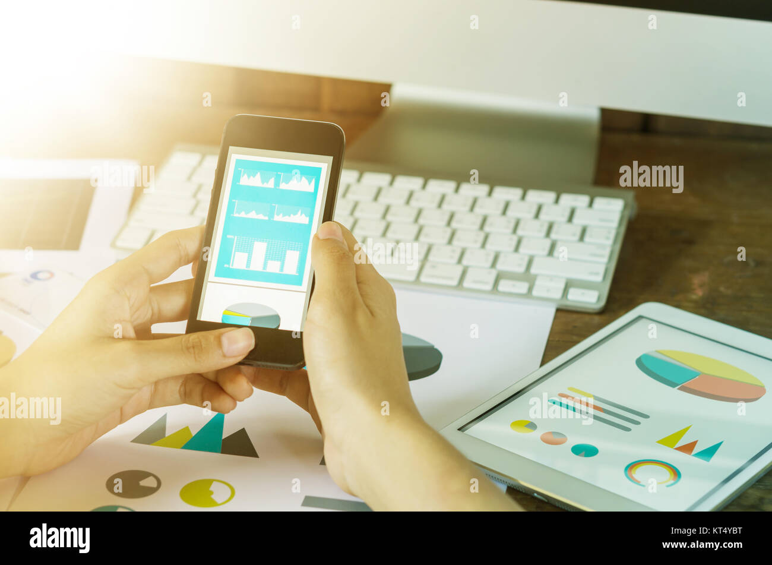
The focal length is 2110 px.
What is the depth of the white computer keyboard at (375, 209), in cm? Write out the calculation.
Edges: (145, 189), (617, 254)
True size ≈ 25.0 cm
Size in pixels = √((617 − 145)² + (254 − 189)²) = 476 px
Distance = focal length × true size / size in pixels = 2110 × 25.0 / 476 = 110.8 cm
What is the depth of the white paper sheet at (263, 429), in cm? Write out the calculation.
Edges: (11, 507), (551, 306)
True size ≈ 26.8 cm
Size in pixels = √((551 − 11)² + (507 − 306)²) = 576 px
Distance = focal length × true size / size in pixels = 2110 × 26.8 / 576 = 98.2 cm
